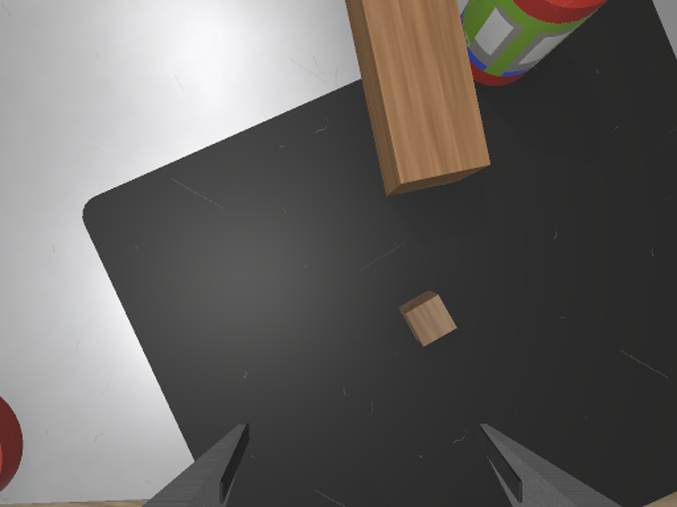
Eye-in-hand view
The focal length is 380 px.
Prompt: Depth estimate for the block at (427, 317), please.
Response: ~249 mm

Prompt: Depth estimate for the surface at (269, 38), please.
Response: ~269 mm

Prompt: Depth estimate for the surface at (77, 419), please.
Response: ~272 mm

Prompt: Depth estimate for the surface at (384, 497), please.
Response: ~277 mm

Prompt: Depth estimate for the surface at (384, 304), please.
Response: ~274 mm

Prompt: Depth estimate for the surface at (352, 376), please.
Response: ~274 mm

